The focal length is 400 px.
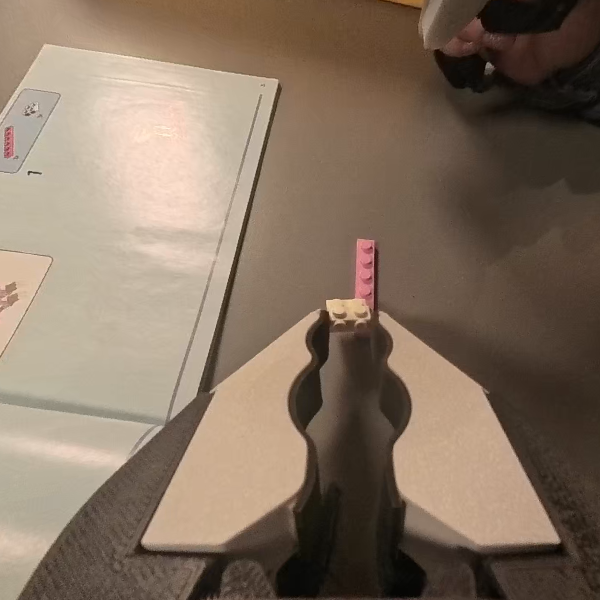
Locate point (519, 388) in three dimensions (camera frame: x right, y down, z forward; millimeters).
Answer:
(92, 37, 153)

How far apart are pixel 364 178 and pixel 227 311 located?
98 mm

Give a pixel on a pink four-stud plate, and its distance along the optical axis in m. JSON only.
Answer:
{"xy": [366, 267], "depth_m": 0.182}

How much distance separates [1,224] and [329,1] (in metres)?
0.23

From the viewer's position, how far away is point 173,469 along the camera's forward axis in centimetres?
7.6

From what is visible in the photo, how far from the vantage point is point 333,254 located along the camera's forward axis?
7.47 inches

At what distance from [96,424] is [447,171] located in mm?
197

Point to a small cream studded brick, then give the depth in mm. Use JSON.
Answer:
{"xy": [351, 313], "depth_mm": 153}

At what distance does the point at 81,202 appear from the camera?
8.04 inches

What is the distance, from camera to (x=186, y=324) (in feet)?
0.56

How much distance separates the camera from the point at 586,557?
0.05m

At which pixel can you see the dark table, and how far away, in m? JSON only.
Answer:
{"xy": [496, 189], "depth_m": 0.209}

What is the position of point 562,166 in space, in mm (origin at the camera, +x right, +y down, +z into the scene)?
(145, -72, 216)

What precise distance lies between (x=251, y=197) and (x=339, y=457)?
0.13 meters

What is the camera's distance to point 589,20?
0.615ft

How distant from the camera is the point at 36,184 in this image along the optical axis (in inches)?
8.26

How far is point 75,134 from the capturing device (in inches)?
8.89

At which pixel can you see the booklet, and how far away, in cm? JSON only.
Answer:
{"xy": [107, 215], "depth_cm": 20.0}
